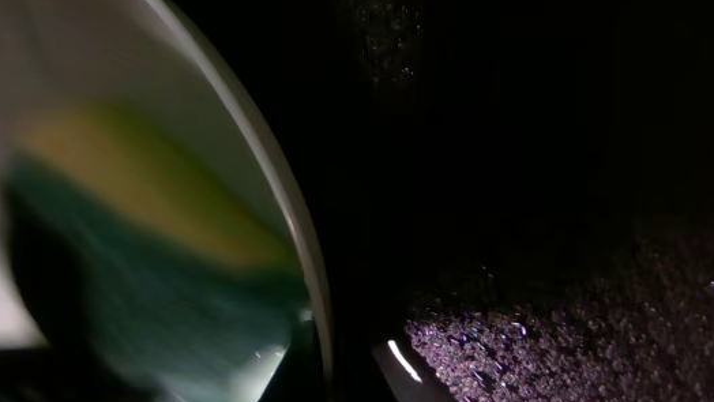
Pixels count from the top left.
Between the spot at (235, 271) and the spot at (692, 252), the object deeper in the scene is the spot at (235, 271).
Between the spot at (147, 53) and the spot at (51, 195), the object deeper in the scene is the spot at (51, 195).
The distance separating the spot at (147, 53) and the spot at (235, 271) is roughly 5.2 centimeters.
